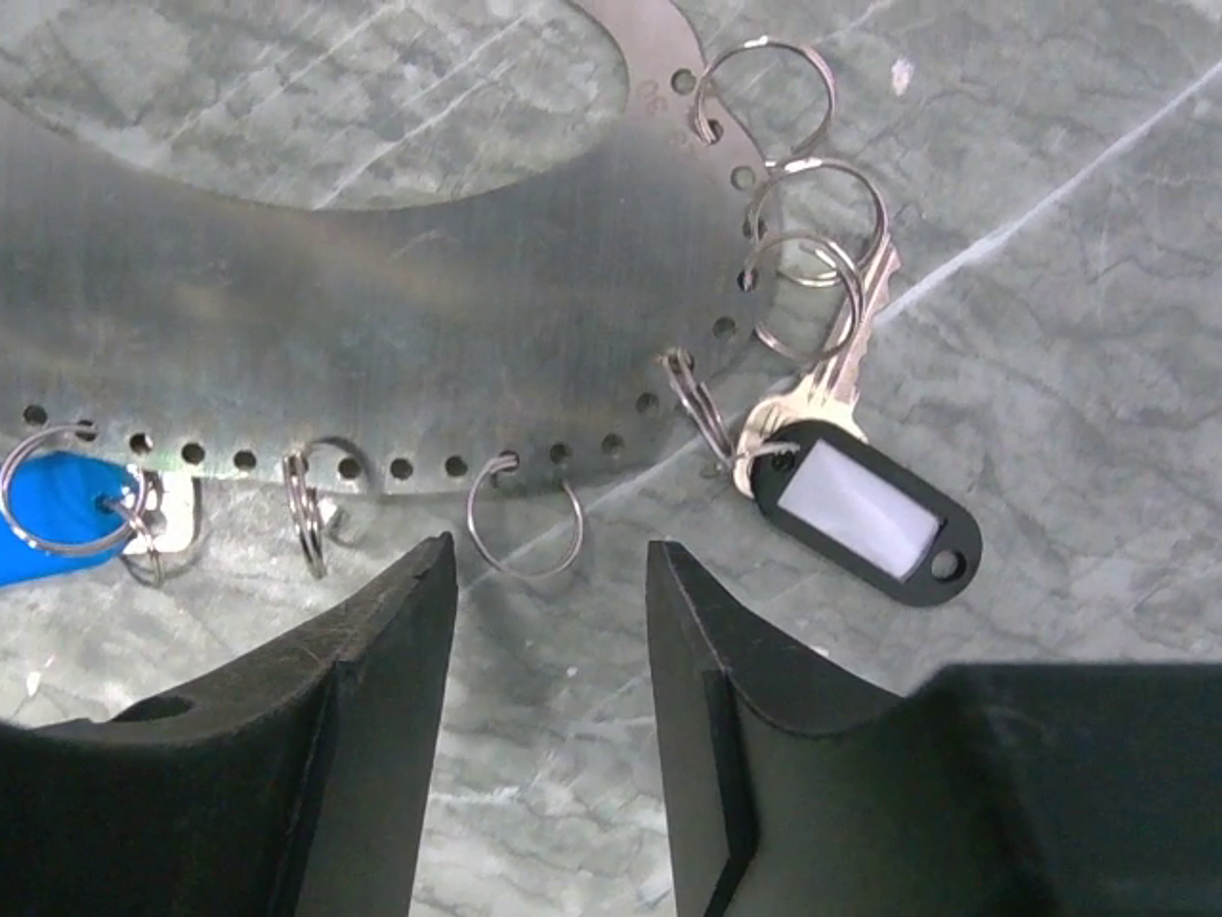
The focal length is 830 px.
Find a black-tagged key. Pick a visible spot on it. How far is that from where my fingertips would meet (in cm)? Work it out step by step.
Where the fingertips would meet: pixel (551, 559), depth ≈ 14.9 cm
Black-tagged key: pixel (841, 497), depth ≈ 15.5 cm
Forward = object depth − fingertip depth = 15.5 − 14.9 = 0.6 cm
Right of the fingertips ≈ 5.4 cm
Down from the fingertips ≈ -1.1 cm
Distance = √(forward² + right² + down²) = √(0.6² + 5.4² + (-1.1)²) = 5.5 cm
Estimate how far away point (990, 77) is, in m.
0.146
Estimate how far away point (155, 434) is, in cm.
15.4
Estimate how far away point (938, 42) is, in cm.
14.5
